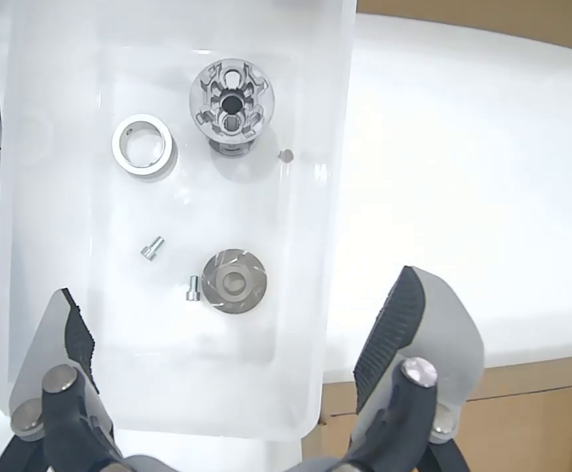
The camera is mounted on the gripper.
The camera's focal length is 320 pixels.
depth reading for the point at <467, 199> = 30.4 cm
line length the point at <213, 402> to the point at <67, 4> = 30.4 cm
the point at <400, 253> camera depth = 29.5 cm
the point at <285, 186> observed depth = 28.3 cm
